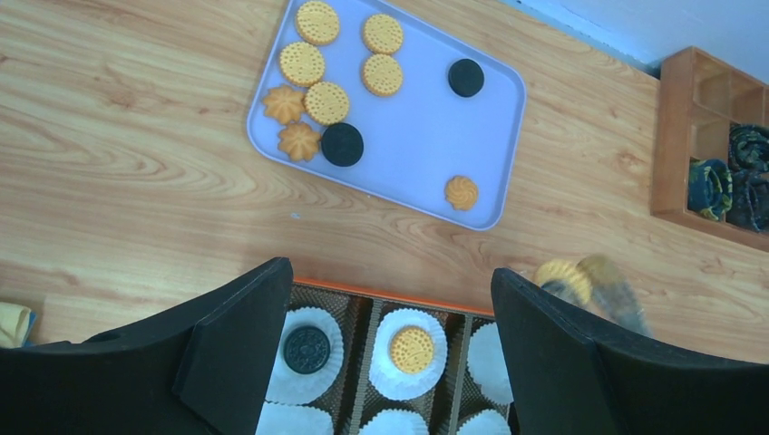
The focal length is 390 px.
> Are the robot's fingers to the left of the golden cookie at pixel (303, 63)?
Nope
> What horizontal direction, left or right, takes the swirl cookie at pixel (460, 186) to the golden cookie at pixel (303, 63) in this picture?
Left
> Direction check: does moving the lilac tray at pixel (439, 135) to the golden cookie at pixel (303, 63) mean going left or right in the image?
Left
> Moving the swirl cookie at pixel (460, 186) toward the golden cookie at pixel (303, 63): up or down, as seen in the picture?
Up
